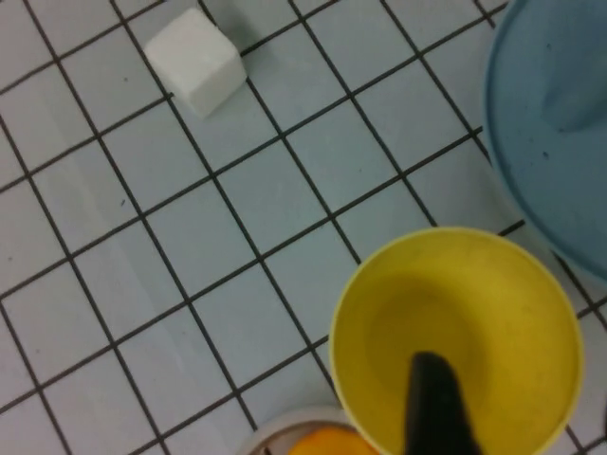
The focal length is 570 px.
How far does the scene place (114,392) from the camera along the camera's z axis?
9.57 inches

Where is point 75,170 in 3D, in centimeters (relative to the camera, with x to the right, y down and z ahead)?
(-9.8, -2.8, 25.6)

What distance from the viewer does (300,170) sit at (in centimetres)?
25.5

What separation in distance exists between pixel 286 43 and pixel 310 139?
0.048 m

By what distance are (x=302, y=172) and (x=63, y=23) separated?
0.432ft

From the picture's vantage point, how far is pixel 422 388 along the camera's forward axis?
9.6 cm

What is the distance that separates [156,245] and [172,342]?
44 mm

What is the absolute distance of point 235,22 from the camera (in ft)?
0.896

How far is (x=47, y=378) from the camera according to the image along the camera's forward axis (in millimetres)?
248

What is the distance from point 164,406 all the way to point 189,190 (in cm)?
9.3

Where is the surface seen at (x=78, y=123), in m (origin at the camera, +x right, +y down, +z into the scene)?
(-0.098, -0.050, 0.261)

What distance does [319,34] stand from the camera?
0.266 m

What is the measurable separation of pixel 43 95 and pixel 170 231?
0.285 ft

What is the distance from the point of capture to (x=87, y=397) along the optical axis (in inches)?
9.49

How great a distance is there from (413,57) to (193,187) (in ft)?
0.382

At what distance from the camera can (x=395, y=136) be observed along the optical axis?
254 mm

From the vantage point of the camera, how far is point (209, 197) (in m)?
0.254

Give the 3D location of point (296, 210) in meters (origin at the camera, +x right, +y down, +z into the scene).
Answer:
(0.000, -0.010, 0.251)
